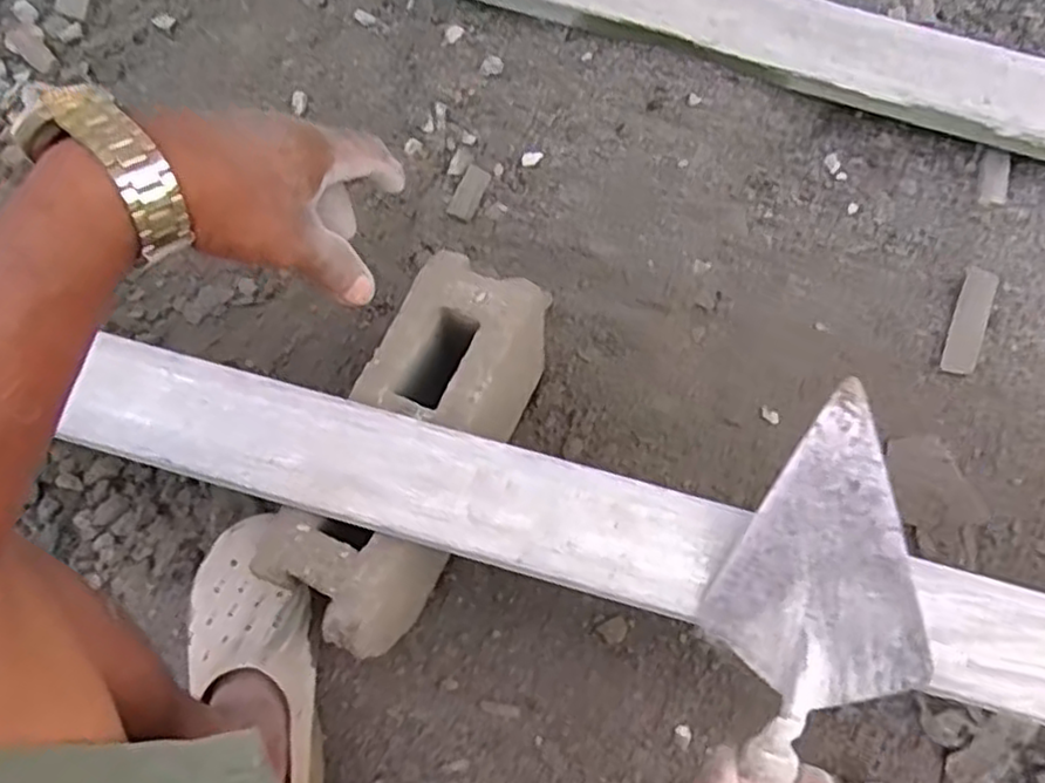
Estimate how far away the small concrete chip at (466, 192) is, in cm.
85.8
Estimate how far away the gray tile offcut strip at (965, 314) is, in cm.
77.3
